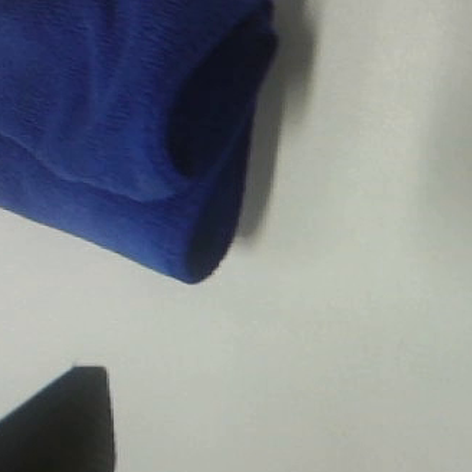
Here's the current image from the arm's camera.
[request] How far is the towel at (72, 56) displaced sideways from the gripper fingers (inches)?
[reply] 2.5 in to the left
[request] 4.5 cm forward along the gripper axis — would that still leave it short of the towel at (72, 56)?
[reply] yes
